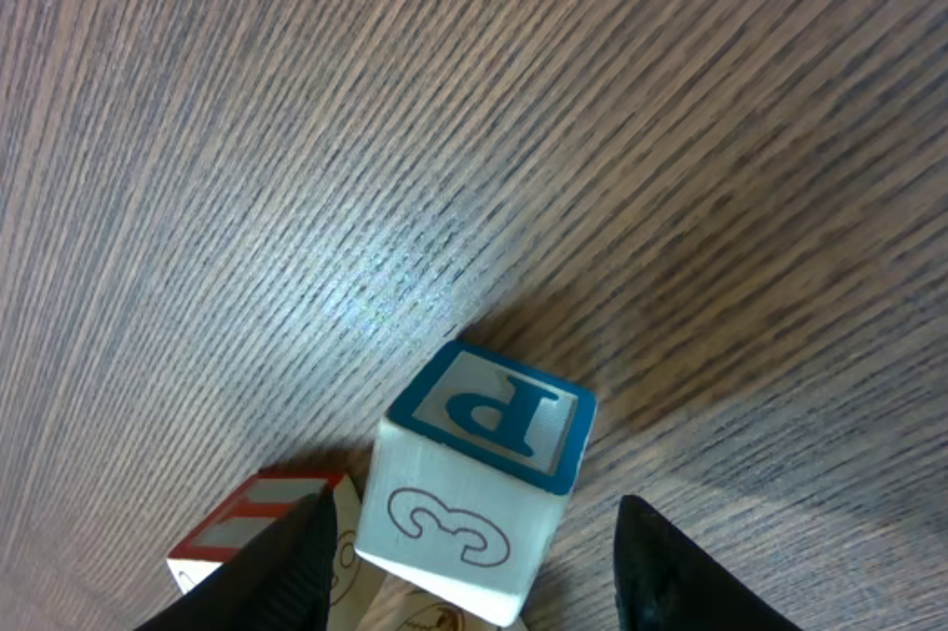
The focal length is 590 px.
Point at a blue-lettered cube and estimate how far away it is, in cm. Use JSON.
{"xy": [483, 437], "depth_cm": 8.7}
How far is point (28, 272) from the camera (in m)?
0.148
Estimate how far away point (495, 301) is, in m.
0.106
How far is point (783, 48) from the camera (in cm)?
7.7
